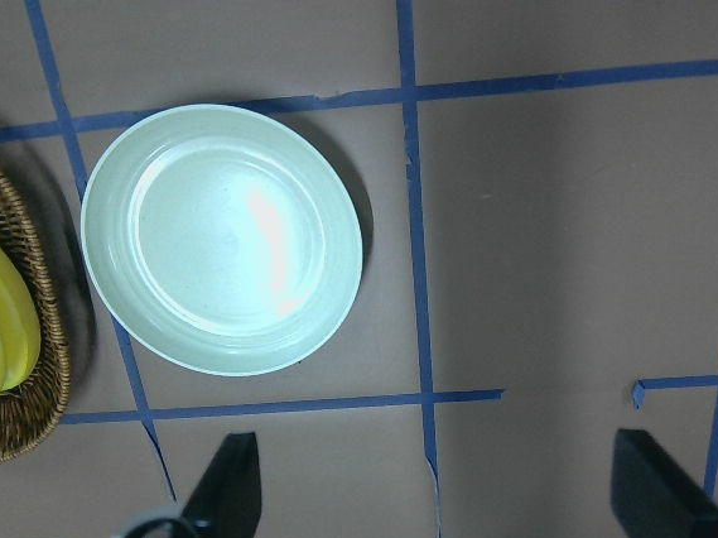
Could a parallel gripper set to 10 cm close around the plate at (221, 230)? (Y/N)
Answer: N
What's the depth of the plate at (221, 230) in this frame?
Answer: 16.7 in
